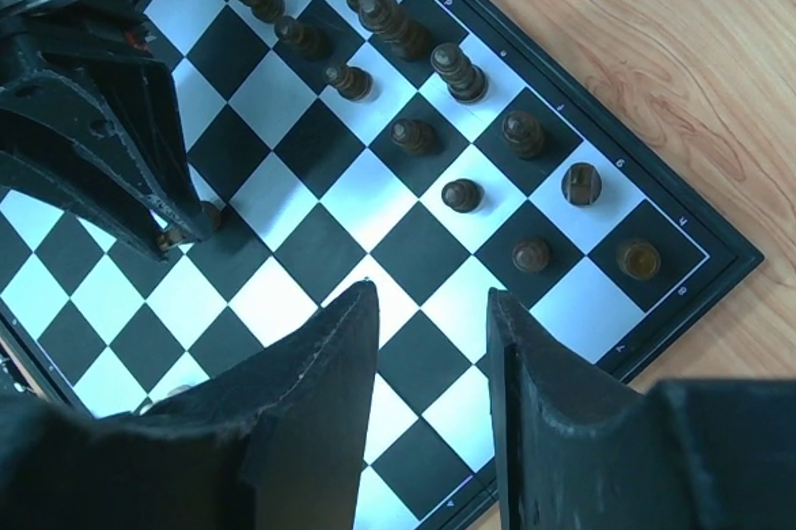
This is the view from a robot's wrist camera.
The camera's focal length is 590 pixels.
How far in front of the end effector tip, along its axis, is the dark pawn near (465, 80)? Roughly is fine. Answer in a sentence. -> The along-axis distance from the fingertips to the dark pawn near (465, 80) works out to 12 centimeters.
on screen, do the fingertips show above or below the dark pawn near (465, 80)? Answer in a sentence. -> The fingertips appear below the dark pawn near (465, 80) in the photo.
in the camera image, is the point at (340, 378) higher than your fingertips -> No.
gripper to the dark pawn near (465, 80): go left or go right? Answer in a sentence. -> Compared with the jaws, the dark pawn near (465, 80) is off to the right.
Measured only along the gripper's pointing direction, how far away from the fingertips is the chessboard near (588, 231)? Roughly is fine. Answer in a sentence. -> The along-axis distance from the fingertips to the chessboard near (588, 231) works out to 8 centimeters.
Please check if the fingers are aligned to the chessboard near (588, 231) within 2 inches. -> No
